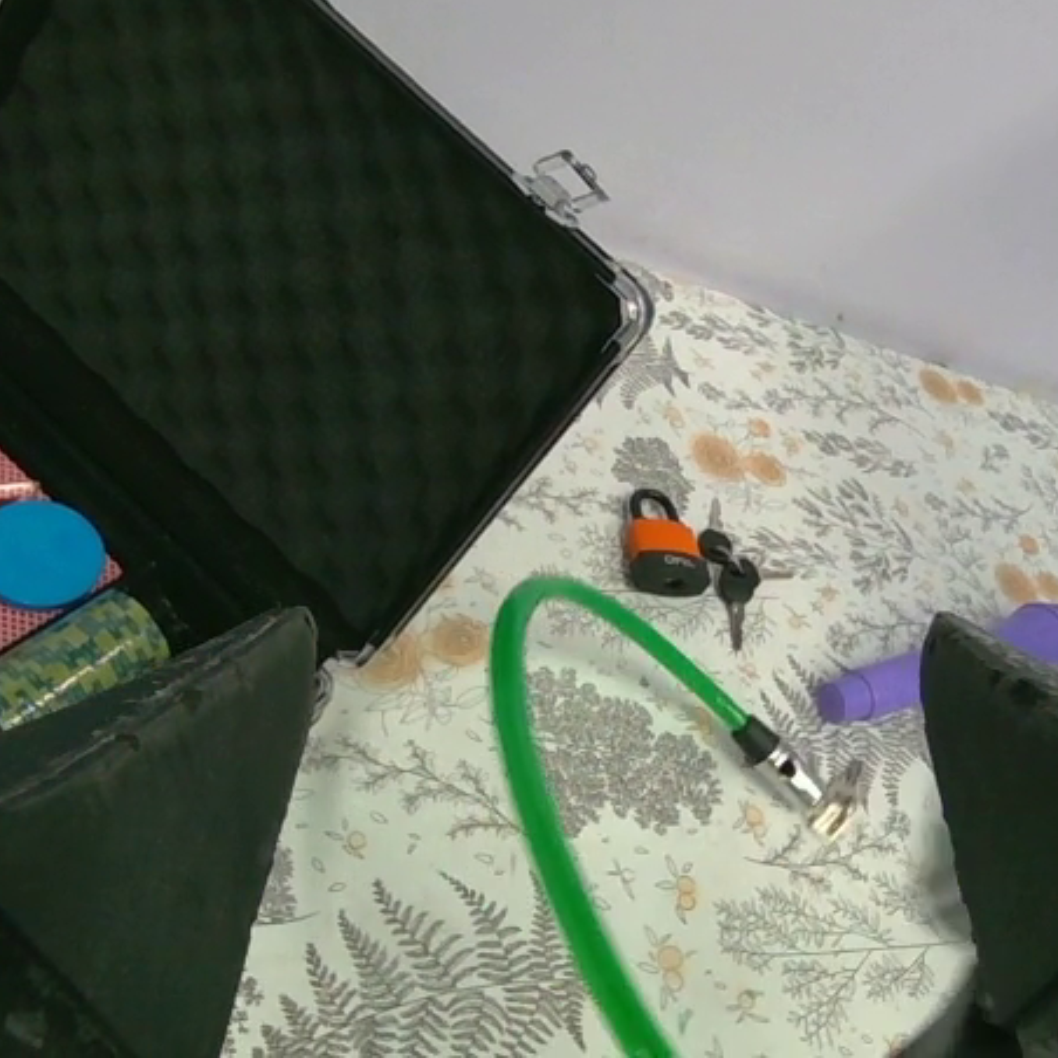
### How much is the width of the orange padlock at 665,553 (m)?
0.045 meters

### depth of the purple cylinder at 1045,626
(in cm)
68.0 centimeters

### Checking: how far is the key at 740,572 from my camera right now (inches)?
24.5 inches

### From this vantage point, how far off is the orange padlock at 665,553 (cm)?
58.5 centimeters

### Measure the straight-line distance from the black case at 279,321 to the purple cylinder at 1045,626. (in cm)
52.5 centimeters

